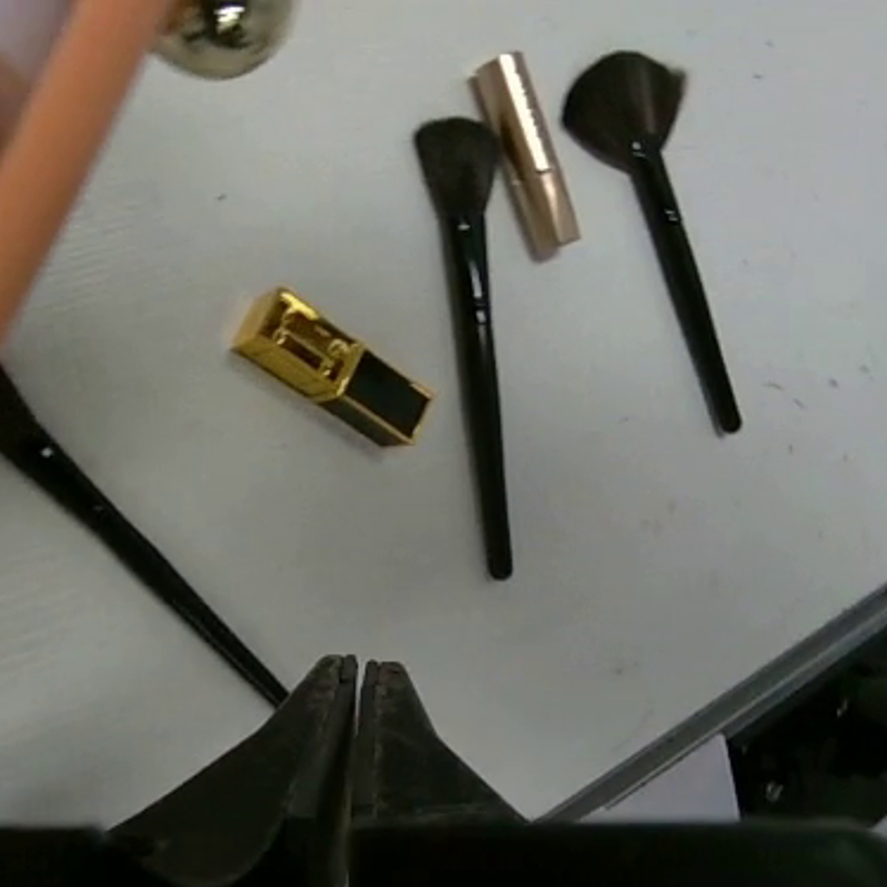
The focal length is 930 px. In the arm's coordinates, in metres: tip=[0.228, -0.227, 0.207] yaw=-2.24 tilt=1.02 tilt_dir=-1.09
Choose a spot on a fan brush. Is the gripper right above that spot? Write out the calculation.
Fan brush: pixel (624, 103)
Going straight down, the gripper lands at: (58, 628)
Gap right in the picture: about 0.243 m
Gap up in the picture: about 0.236 m
Picture right, in the arm's axes = (cos(yaw), sin(yaw)) = (cos(-2.24), sin(-2.24)) = (-0.620, -0.784)
Picture up, in the arm's axes = (-sin(yaw), cos(yaw)) = (0.784, -0.620)
Move = gap right * picture right + gap up * picture up = 0.243 * (-0.620, -0.784) + 0.236 * (0.784, -0.620) = (0.034, -0.337) m
Goal = tip + move = (0.228, -0.227) + (0.034, -0.337) = (0.262, -0.564) m
Distance to move = sqrt(0.034^2 + (-0.337)^2) = 0.339 m
Lined up (within 0.02 m)? 0.339 >= 0.02, so no
